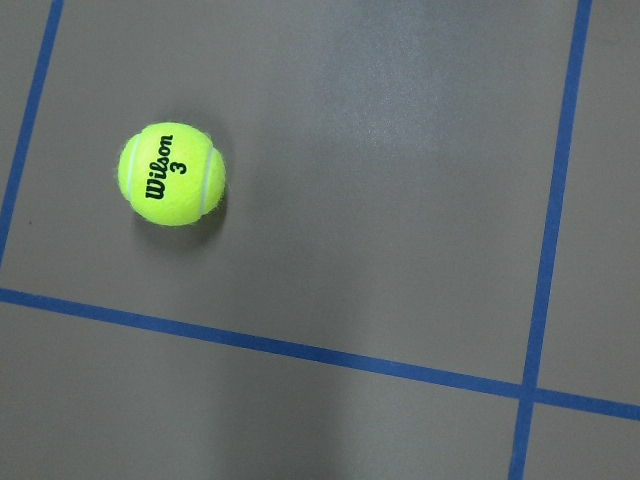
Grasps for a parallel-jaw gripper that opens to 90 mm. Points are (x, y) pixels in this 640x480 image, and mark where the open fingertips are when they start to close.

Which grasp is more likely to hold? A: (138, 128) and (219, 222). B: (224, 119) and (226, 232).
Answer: A

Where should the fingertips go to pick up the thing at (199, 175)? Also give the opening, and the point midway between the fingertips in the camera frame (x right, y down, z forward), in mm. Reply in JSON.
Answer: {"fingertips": [[142, 234], [209, 119]], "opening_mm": 90, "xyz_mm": [-98, -42, 313]}

